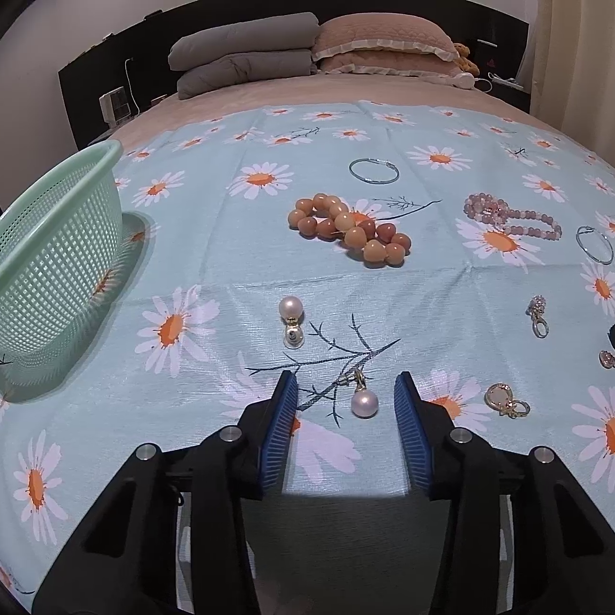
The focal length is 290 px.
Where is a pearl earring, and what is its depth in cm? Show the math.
Pixel: (291, 306)
Edges: (290, 295), (292, 348)
Apparent span = √((292 - 290)² + (348 - 295)²) = 53 px
Actual span ≈ 2.5 cm
Depth = focal length · actual span / apparent span = 290 · 2.5 / 53 = 13.7 cm
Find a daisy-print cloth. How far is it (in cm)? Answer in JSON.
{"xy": [183, 344], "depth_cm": 13.0}
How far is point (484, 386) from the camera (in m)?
0.120
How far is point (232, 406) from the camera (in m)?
0.112
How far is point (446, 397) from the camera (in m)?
0.117
